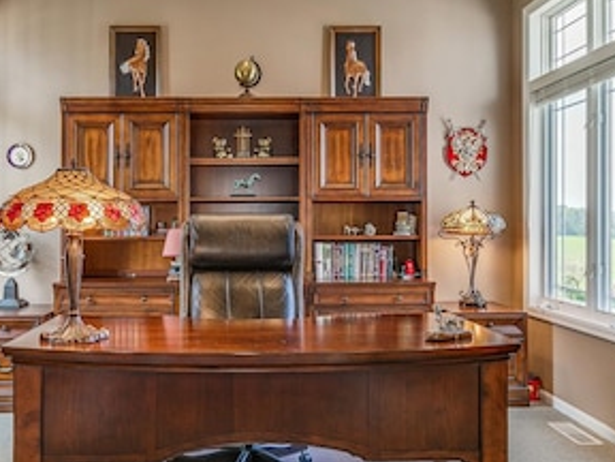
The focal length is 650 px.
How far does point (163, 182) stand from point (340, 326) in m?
2.18

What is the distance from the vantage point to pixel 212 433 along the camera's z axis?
2117 millimetres

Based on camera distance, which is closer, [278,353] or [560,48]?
[278,353]

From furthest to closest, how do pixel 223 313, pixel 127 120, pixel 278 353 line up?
1. pixel 127 120
2. pixel 223 313
3. pixel 278 353

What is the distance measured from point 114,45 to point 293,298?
8.49ft

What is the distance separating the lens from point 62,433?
2074 millimetres

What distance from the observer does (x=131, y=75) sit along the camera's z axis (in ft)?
15.0

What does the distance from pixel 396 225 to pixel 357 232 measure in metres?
0.28

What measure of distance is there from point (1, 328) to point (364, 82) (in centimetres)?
295

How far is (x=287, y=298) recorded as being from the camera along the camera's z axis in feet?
10.1

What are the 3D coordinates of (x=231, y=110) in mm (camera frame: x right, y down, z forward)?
(-523, -822, 4393)

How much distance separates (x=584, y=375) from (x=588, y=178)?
114cm

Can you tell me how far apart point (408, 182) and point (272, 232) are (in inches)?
66.4

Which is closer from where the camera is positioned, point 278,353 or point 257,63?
point 278,353

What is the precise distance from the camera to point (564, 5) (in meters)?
4.26

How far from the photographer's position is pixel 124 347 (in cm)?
211

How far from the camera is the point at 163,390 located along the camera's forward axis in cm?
210

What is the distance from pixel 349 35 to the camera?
15.5 ft

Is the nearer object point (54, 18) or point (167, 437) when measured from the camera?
point (167, 437)

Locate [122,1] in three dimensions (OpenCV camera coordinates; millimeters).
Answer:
(-1338, -1657, 4595)

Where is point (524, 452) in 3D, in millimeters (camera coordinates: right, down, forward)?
(1106, 1134, 3457)

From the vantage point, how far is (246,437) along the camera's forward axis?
6.97 feet

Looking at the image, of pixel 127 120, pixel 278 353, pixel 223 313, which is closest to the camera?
pixel 278 353
